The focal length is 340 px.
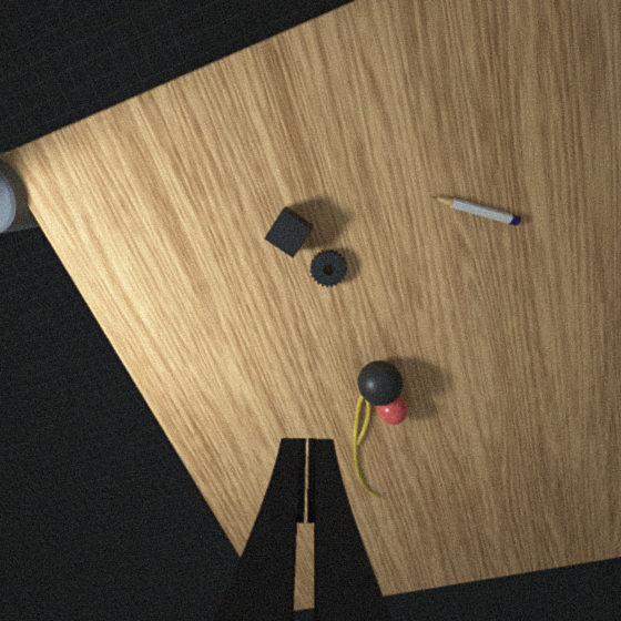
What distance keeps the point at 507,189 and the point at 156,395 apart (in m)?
0.51

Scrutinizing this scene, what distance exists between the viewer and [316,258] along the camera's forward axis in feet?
1.29

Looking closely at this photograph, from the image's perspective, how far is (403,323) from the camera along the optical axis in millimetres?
435

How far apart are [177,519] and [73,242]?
1.92m

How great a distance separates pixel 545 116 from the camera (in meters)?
0.35

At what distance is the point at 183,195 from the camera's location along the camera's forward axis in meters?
0.39

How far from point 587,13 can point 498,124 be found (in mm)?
110

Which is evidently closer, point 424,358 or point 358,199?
point 358,199

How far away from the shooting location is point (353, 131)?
0.36 meters

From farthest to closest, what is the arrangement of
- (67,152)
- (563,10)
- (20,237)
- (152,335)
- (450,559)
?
(20,237)
(450,559)
(152,335)
(67,152)
(563,10)

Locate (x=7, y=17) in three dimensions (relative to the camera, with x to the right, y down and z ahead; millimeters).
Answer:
(-934, -903, 1058)

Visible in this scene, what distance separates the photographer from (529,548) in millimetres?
576

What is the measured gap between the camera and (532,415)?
47.9cm

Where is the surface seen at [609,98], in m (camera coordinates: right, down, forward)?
(0.295, -0.210, 0.340)

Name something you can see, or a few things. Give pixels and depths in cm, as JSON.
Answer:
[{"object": "gear", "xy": [332, 275], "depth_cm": 40.1}, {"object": "block", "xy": [288, 232], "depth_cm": 36.2}, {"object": "pencil", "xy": [480, 210], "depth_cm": 37.3}, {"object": "ball", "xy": [379, 383], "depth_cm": 40.9}]

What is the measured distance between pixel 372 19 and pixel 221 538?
7.394 feet

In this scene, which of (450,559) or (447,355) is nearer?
(447,355)

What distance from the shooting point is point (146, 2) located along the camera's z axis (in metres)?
1.03
